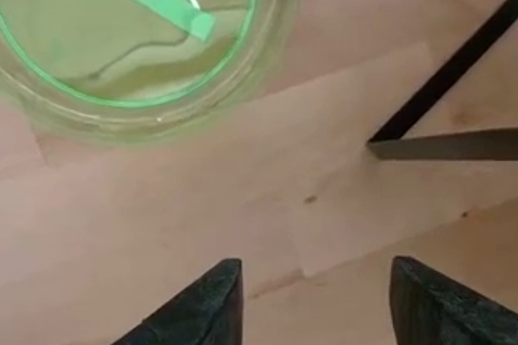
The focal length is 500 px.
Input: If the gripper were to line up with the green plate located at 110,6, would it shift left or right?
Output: Left
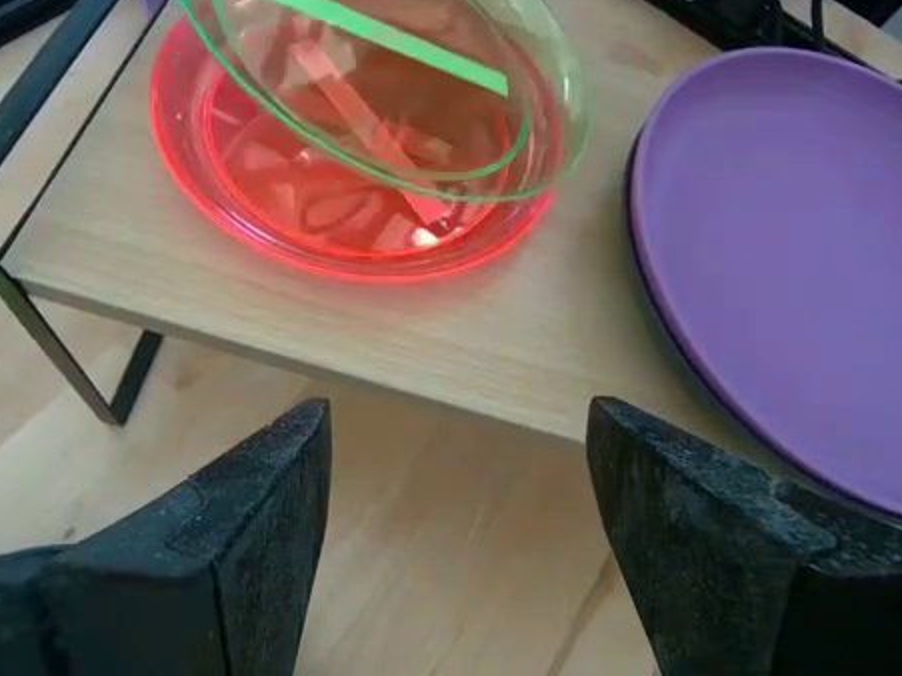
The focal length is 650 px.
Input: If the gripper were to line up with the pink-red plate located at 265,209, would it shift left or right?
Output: Left
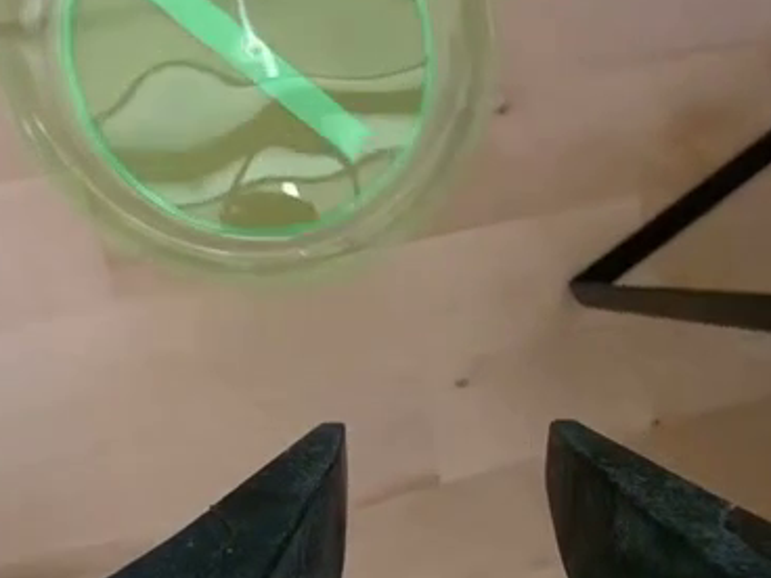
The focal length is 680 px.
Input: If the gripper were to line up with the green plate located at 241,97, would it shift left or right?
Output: Left
